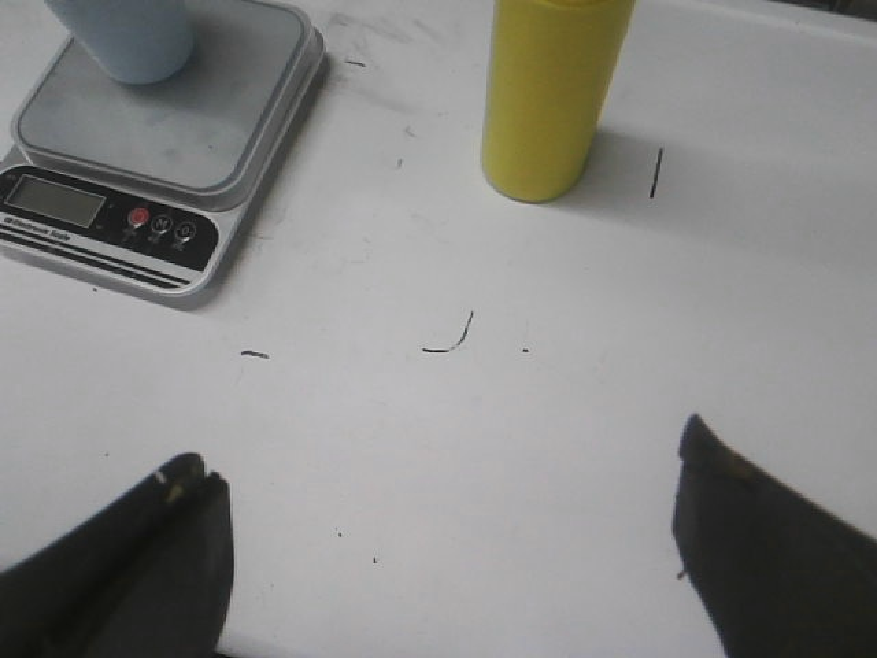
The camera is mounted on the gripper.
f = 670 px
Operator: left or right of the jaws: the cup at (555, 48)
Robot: right
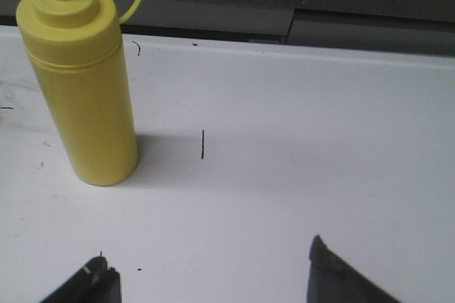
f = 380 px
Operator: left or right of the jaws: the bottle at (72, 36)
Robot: left
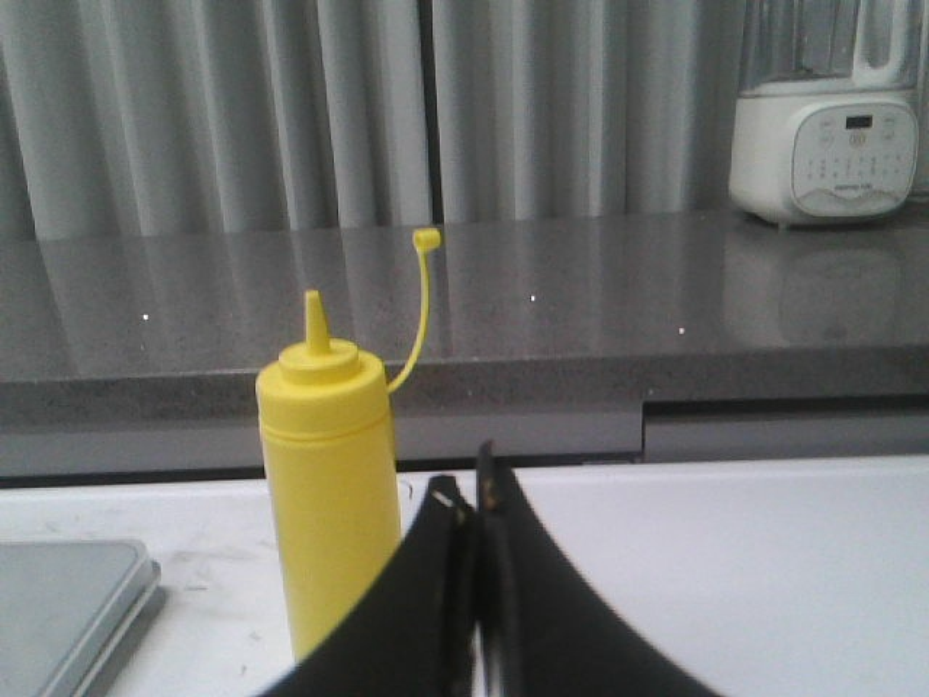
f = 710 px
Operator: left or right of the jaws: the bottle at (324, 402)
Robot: left
